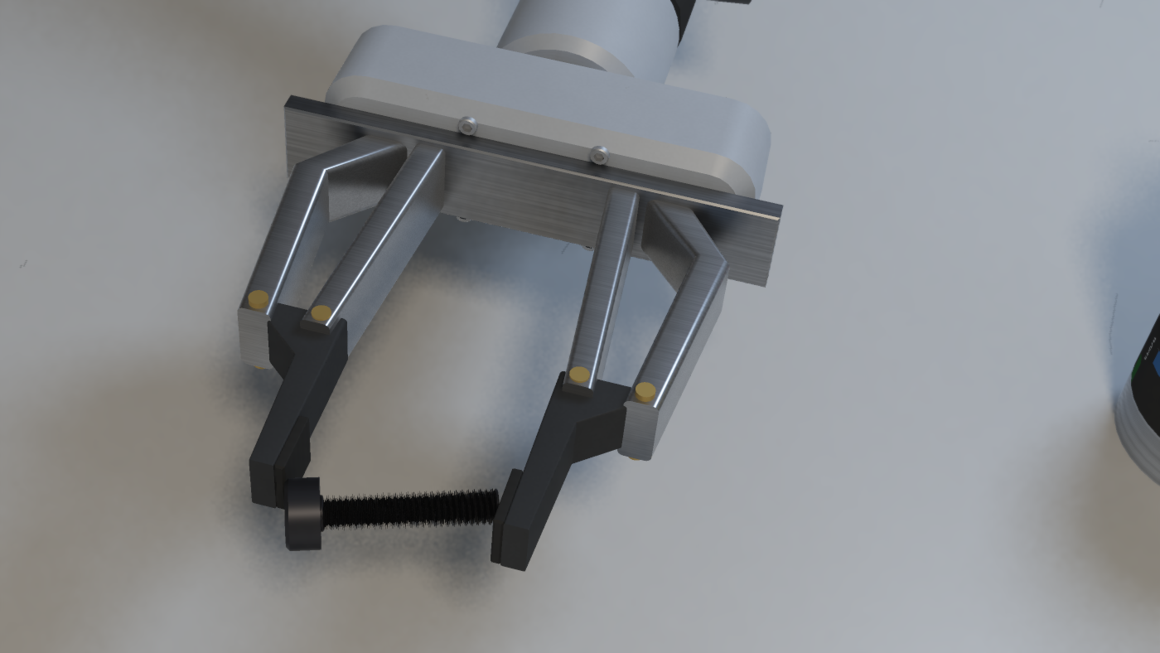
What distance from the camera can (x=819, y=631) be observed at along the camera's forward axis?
47.5 centimetres

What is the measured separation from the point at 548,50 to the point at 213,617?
16.8cm

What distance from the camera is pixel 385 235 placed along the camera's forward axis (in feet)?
1.384

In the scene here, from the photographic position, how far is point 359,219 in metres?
0.571

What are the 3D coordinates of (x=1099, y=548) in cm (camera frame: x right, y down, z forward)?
(14.9, 6.4, 51.2)

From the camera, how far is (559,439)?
0.384 metres

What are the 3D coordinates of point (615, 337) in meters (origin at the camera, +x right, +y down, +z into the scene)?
(0.011, 0.003, 0.547)

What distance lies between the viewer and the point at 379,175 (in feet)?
1.474

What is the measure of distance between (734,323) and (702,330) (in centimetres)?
14.6

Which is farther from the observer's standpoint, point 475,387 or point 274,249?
point 475,387

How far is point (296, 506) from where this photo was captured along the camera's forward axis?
366 mm

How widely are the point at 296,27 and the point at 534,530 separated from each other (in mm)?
321

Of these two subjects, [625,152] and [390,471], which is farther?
[390,471]

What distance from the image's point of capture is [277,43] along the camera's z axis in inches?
24.94

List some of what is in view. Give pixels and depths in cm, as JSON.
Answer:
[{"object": "bolt", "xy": [321, 514], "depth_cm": 37.0}]

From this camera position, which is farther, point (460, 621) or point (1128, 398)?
point (1128, 398)

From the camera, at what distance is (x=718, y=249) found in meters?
0.430

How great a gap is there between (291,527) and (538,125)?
0.129 metres
